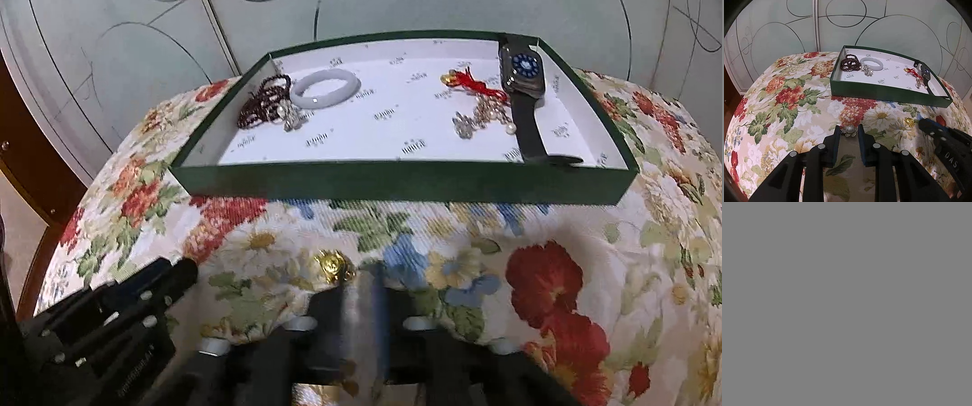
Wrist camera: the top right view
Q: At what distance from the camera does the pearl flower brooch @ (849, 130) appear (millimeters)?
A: Estimated at 126mm.
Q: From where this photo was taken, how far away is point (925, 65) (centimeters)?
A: The depth is 26cm.
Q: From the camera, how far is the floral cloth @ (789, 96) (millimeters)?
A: It's about 166mm away.
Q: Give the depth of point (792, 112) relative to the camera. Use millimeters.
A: Its depth is about 143mm.
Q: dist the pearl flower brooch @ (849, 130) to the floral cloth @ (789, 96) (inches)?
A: Best guess: 5in.
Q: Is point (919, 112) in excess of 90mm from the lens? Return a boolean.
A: True
